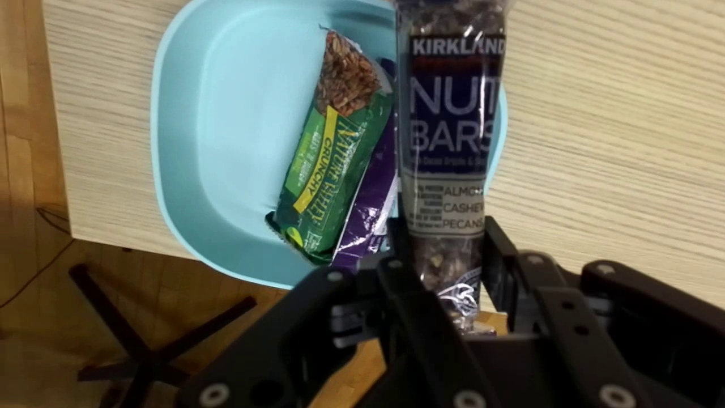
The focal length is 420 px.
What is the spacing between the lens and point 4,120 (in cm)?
103.2

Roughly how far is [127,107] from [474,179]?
203mm

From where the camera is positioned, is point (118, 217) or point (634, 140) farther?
point (118, 217)

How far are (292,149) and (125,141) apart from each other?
0.329 feet

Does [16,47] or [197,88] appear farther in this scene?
[16,47]

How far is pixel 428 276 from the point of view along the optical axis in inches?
6.19

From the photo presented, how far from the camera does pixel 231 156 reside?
0.253 metres

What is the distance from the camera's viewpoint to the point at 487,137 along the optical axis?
0.142 metres

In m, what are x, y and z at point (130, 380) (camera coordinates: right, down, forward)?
(-0.871, 0.653, 1.542)

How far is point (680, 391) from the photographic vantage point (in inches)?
3.96

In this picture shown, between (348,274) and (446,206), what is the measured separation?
4.8cm

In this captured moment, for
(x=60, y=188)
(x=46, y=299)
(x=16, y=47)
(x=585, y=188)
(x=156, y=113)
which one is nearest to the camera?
(x=156, y=113)

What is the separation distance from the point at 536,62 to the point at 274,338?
20.7 centimetres

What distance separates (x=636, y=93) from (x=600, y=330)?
0.202 meters

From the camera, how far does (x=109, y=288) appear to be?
130.8 centimetres

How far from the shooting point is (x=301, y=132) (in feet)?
0.790

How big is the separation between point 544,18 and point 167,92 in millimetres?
199

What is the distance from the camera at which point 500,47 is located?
0.429ft

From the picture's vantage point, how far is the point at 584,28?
0.720 ft

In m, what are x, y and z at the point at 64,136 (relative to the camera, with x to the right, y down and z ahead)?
(-0.179, -0.040, 0.248)

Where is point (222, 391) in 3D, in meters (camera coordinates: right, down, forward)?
(-0.028, 0.037, 0.082)

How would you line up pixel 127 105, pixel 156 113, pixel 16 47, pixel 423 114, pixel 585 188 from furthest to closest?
1. pixel 16 47
2. pixel 585 188
3. pixel 127 105
4. pixel 156 113
5. pixel 423 114

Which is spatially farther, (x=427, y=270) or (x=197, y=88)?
(x=197, y=88)
